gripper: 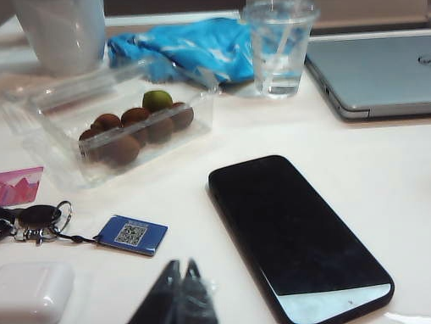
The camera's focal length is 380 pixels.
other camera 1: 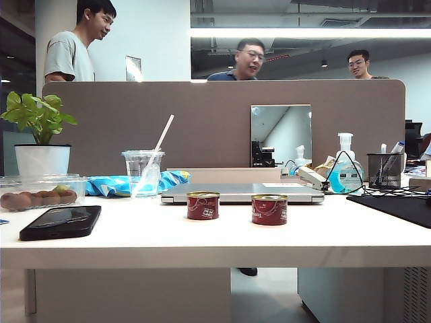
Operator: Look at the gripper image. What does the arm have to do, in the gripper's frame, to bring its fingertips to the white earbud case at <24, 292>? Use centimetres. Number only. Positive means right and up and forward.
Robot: (-11.5, -13.3, 9.5)
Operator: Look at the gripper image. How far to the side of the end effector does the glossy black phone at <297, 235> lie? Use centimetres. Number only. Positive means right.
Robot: 6.6
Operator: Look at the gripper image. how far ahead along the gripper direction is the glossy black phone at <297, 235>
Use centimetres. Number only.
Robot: 14.8
